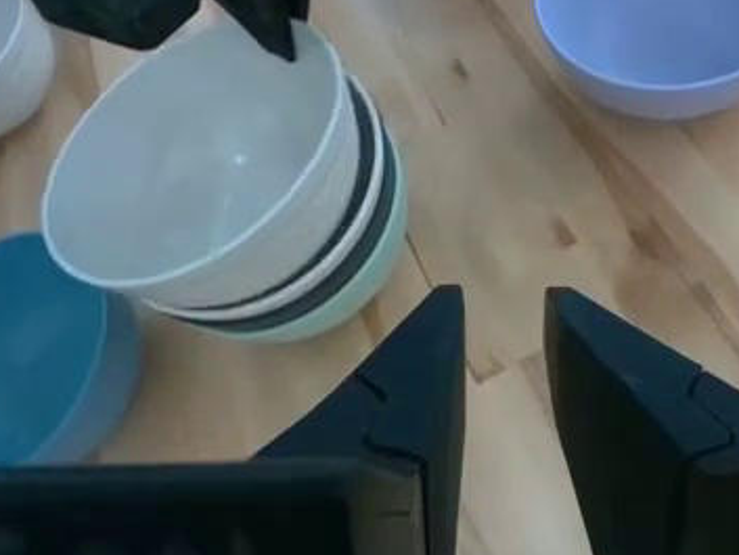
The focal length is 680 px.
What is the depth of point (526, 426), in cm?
34.8
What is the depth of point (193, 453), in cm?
38.6
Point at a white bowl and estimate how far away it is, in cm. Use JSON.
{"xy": [204, 168], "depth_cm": 36.7}
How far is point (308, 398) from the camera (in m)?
0.384
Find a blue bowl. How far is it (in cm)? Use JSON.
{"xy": [5, 386], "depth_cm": 42.0}
